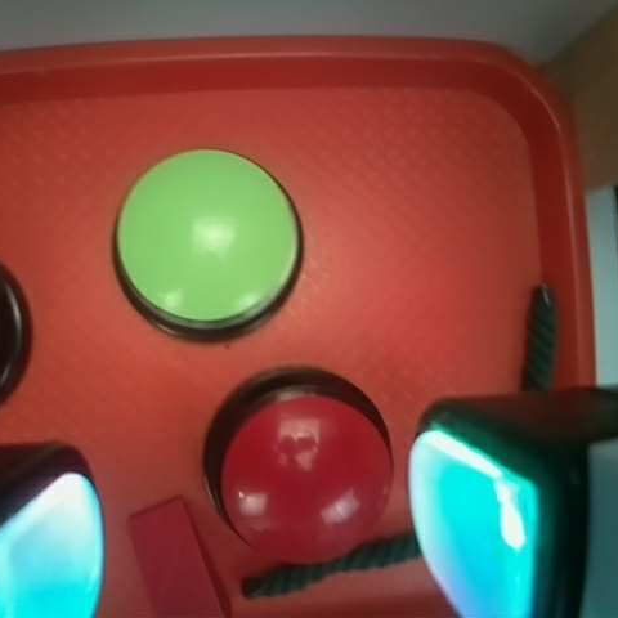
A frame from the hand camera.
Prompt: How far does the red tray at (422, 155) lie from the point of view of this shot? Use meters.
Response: 0.212 meters

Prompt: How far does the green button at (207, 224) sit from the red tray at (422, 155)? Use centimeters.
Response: 12.1 centimeters

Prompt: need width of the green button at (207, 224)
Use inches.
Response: 2.9 inches

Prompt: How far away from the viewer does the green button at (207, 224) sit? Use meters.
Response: 0.168 meters

